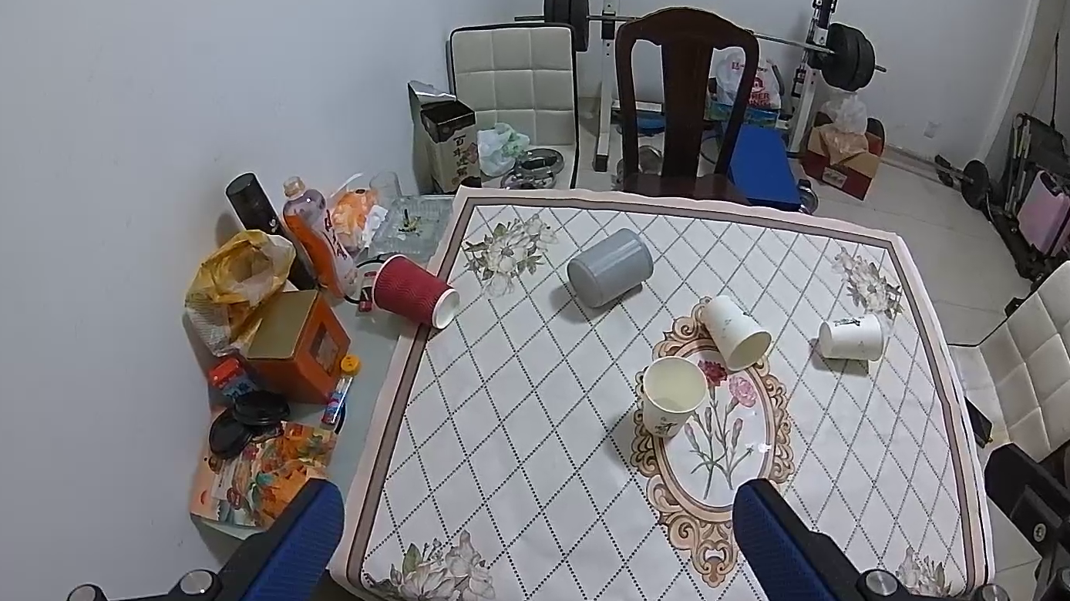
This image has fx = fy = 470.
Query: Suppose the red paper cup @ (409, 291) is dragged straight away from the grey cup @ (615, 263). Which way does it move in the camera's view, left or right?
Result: Left.
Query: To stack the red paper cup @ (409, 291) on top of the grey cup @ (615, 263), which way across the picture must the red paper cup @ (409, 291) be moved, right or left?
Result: Right.
